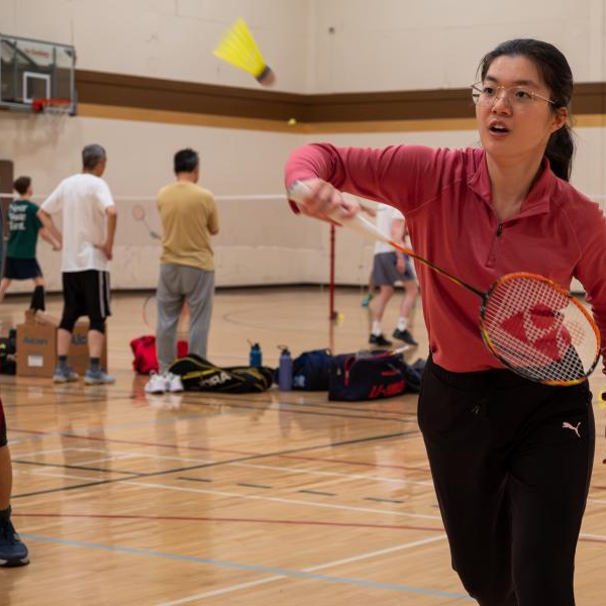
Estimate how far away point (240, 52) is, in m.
5.328
